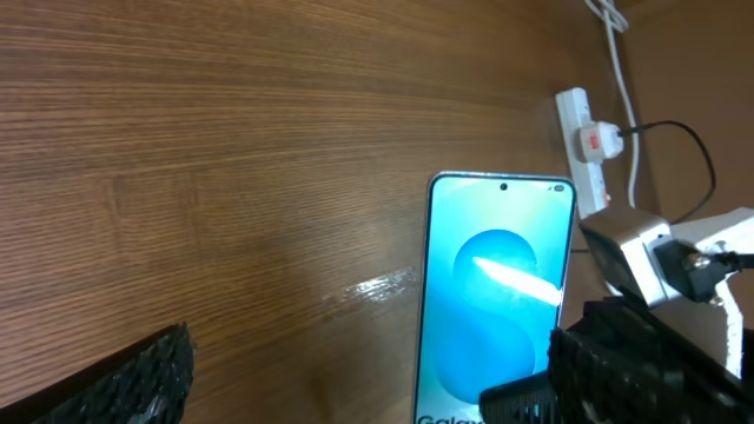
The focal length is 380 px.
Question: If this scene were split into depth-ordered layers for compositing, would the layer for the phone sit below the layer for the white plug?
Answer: No

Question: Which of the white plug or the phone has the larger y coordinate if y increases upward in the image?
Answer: The white plug

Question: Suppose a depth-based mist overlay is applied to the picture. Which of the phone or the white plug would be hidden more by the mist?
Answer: The white plug

